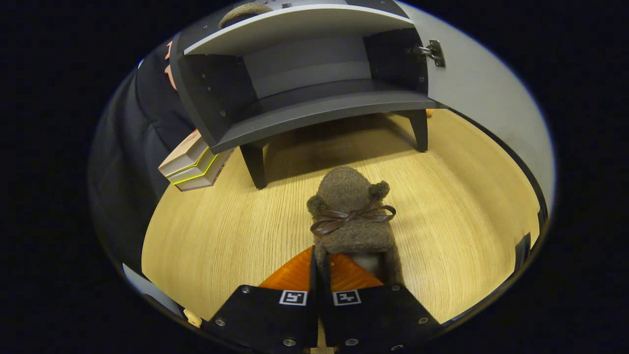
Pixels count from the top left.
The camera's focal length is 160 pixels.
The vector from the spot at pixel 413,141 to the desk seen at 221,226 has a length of three hundred ninety-four millimetres.
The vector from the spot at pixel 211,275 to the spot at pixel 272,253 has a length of one hundred nineteen millimetres.
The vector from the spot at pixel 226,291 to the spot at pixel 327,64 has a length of five hundred fifty millimetres.
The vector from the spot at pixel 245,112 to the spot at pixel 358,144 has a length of two hundred thirty-two millimetres.
